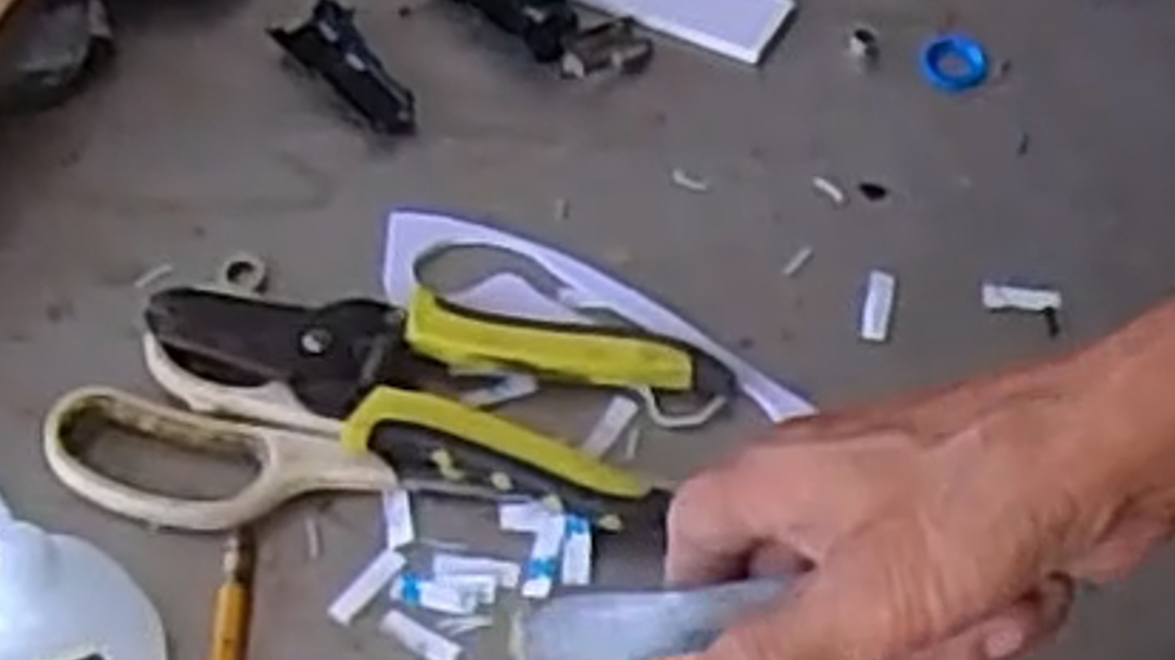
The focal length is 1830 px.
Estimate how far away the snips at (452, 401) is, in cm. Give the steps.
Edge pixels: (149, 297), (718, 417)
True span ~ 17.6 cm
Apparent span = sqrt((718 - 149)**2 + (417 - 297)**2) = 582 px
Depth = focal length * true span / apparent span = 1830 * 17.6 / 582 = 55.3 cm
